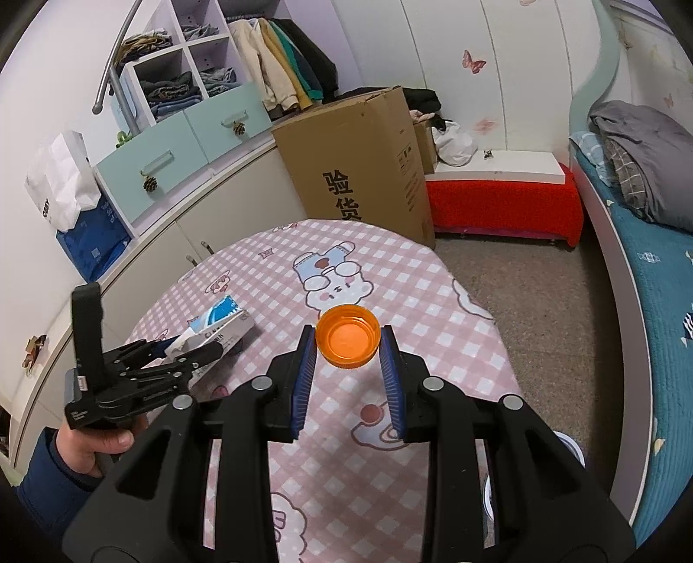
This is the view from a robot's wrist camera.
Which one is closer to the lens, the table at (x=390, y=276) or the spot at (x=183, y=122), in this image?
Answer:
The table at (x=390, y=276)
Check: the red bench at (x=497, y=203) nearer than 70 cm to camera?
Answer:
No
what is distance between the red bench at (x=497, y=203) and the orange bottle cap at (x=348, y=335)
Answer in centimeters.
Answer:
~118.2 cm
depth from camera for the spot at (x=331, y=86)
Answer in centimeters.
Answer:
~105.2 cm
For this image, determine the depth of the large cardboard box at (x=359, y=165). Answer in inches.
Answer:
~33.9 in
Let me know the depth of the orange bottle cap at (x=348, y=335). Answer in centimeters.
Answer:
~12.4 cm
